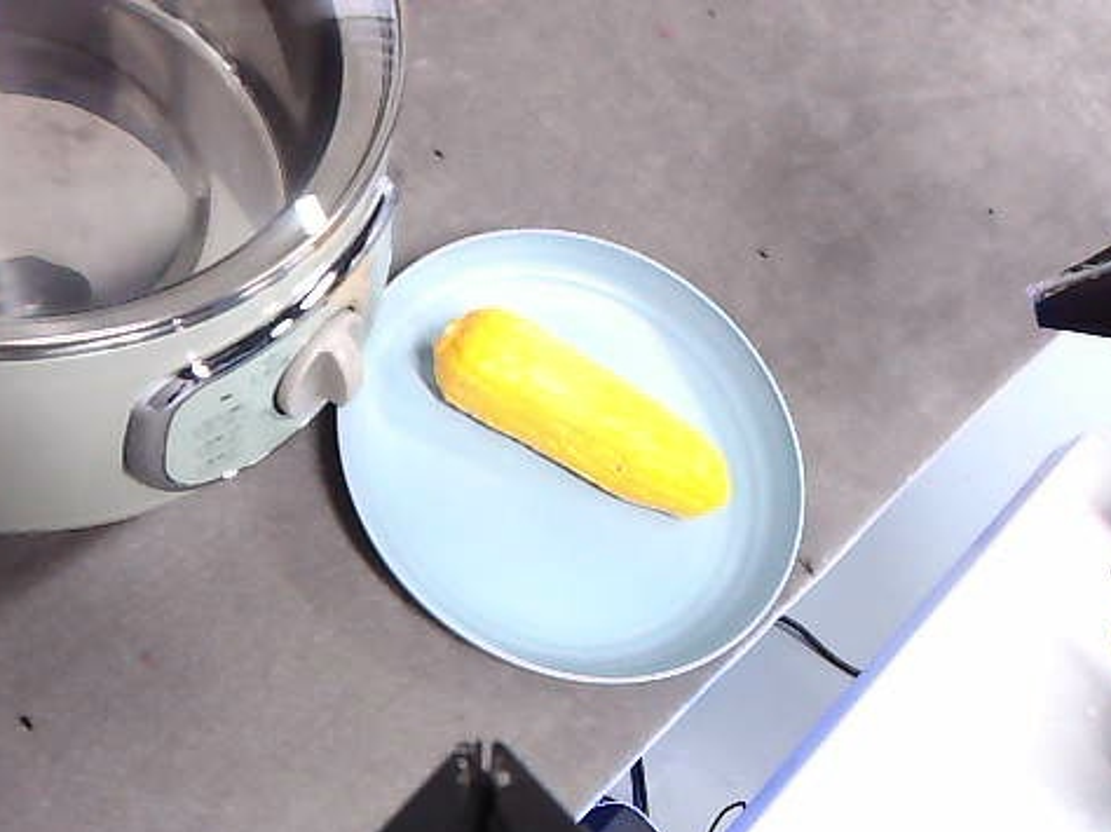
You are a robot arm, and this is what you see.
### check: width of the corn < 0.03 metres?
nope

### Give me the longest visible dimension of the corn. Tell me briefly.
At its longest, the corn measures roughly 0.134 metres.

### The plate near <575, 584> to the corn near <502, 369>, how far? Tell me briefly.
The estimated distance from the corn near <502, 369> to the plate near <575, 584> is 0.089 metres.

